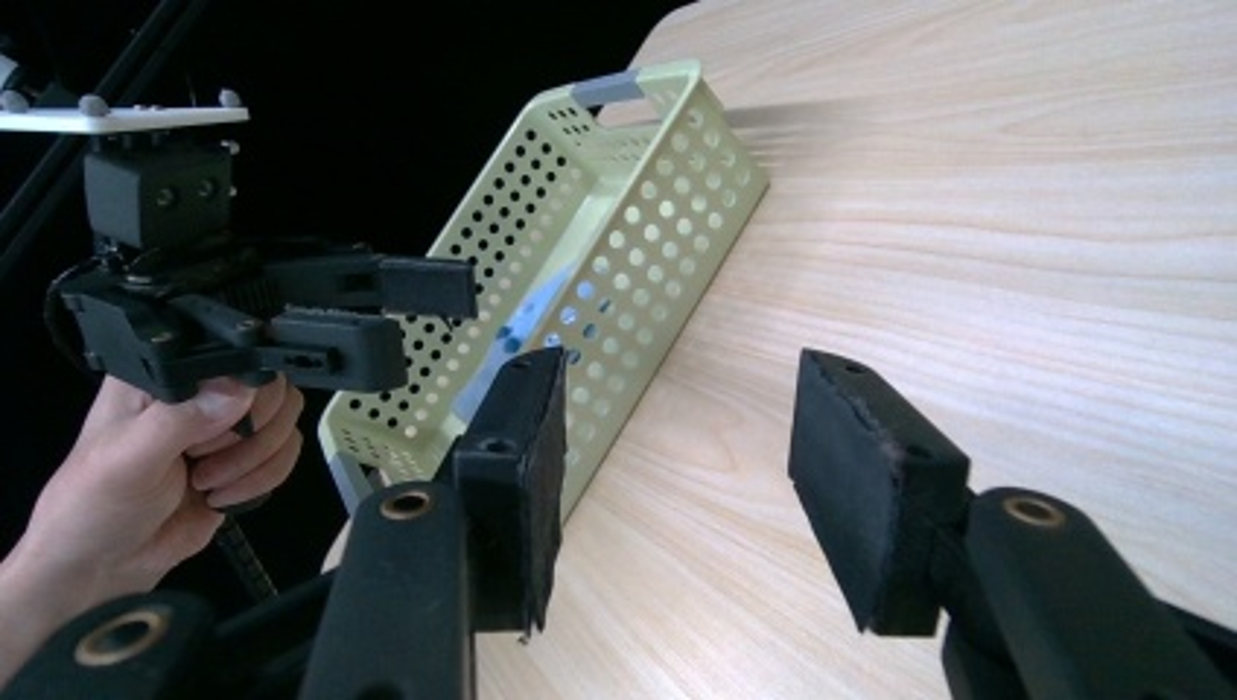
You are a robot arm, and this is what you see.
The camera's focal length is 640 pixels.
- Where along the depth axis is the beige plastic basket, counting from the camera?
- ~13.1 in
